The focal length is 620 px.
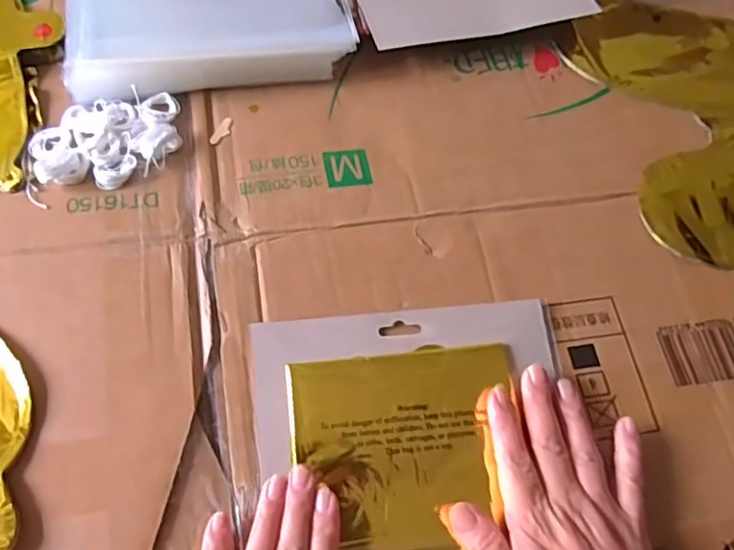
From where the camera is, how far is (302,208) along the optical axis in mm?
442

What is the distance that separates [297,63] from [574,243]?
0.825 ft

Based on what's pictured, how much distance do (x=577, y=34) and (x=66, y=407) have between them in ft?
1.67

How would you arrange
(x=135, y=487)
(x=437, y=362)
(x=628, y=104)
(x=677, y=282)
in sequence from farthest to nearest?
(x=628, y=104)
(x=677, y=282)
(x=437, y=362)
(x=135, y=487)

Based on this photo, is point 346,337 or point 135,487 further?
point 346,337

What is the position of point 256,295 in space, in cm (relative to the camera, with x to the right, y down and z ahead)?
(-7.5, 1.4, 41.2)

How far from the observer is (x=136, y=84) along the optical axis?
44.7cm

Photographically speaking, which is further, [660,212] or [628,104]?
[628,104]

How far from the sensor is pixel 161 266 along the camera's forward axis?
410mm

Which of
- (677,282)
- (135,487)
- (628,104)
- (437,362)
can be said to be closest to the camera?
(135,487)

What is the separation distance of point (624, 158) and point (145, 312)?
1.220ft

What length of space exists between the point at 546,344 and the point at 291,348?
0.17m

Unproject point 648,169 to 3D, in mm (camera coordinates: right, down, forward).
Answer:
(209, -80, 487)

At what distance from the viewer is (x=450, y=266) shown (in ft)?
1.44

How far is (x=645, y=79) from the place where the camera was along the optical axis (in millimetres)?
541

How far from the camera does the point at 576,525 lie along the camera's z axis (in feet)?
1.18

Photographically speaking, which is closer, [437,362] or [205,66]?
[437,362]

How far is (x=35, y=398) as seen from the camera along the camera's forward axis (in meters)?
0.36

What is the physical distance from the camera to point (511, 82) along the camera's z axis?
0.52 m

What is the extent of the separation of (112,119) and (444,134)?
0.26 m

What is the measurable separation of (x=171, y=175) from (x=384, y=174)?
0.16 metres

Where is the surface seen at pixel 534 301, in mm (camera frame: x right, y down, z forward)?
(110, 17, 430)

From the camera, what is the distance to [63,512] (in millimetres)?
342
